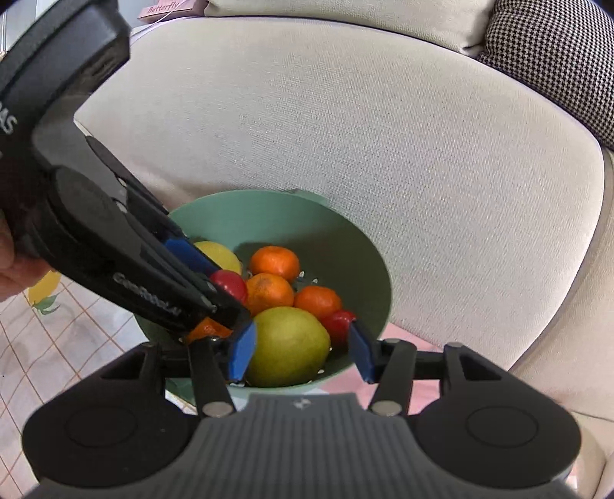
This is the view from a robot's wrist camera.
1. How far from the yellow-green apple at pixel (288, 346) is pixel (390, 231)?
14.8 cm
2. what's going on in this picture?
a black gripper is reaching toward a green bowl of colorful round fruit, with a light-colored sofa or cushion behind it.
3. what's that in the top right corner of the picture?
it's a dark patterned cushion with a fine black and white texture.
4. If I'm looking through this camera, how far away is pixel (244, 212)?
27.4 cm
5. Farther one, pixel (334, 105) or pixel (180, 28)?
Pixel (180, 28)
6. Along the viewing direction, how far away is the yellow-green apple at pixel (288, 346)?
18.2 cm
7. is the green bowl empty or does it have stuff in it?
it has stuff in it
